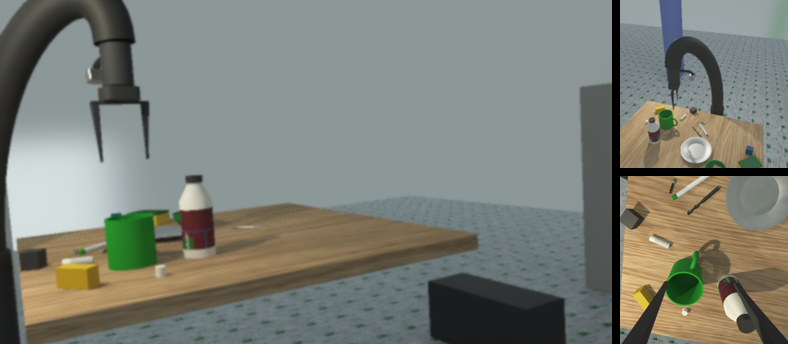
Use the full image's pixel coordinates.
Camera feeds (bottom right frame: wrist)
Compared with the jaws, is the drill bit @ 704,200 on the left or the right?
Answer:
right
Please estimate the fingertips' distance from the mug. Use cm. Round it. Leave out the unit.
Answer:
20
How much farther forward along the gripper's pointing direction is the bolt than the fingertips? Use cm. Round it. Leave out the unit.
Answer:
17
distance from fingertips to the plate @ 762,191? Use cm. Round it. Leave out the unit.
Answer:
26
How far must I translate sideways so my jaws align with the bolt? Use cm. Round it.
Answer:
6 to the left
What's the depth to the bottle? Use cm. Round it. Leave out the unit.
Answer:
26
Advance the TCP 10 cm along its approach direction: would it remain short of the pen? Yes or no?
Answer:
yes
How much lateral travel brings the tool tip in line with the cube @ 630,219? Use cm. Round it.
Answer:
15 to the left
